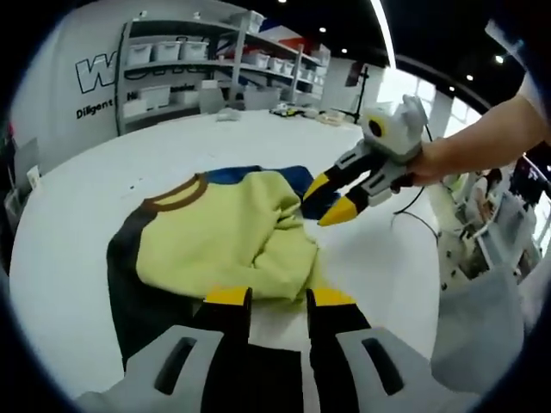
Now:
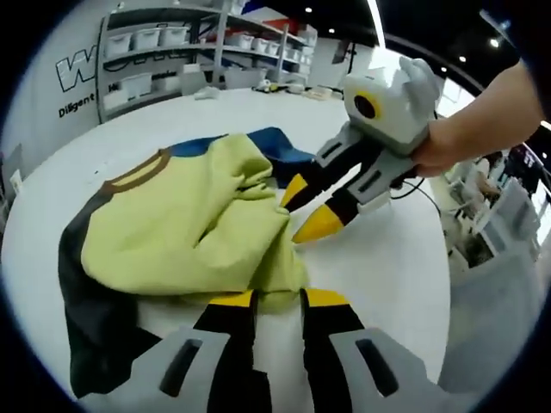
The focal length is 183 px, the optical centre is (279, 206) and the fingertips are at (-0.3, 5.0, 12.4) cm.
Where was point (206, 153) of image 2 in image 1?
[241, 183]
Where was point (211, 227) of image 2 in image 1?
[259, 253]
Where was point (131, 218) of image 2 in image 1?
[181, 236]
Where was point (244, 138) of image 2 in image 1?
[278, 176]
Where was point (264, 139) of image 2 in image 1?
[293, 177]
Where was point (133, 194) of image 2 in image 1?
[177, 215]
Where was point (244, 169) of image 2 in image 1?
[281, 204]
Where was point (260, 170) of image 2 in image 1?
[292, 204]
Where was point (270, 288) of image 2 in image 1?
[301, 295]
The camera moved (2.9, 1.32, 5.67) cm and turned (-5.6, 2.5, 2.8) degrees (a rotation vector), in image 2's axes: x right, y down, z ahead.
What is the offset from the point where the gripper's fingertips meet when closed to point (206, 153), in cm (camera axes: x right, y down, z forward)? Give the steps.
Same point in image 1: (241, 183)
Lens distortion: too large to triangulate
Depth by eye ≈ 28.2 cm
Right of the camera ≈ -12.3 cm
Down from the camera ≈ -8.8 cm
From the fingertips = (right, down, depth) − fingertips = (-12.3, -8.8, 28.2) − (-0.3, 5.0, 12.4) = (-12.0, -13.8, 15.8) cm
Between the fingers? no
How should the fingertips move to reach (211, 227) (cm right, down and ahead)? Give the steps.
Same point in image 1: (259, 253)
Lens distortion: too large to triangulate
Depth by eye ≈ 14.4 cm
Right of the camera ≈ -5.6 cm
Down from the camera ≈ 1.8 cm
From the fingertips = (right, down, depth) − fingertips = (-5.6, 1.8, 14.4) − (-0.3, 5.0, 12.4) = (-5.3, -3.2, 2.0) cm
Between the fingers? no
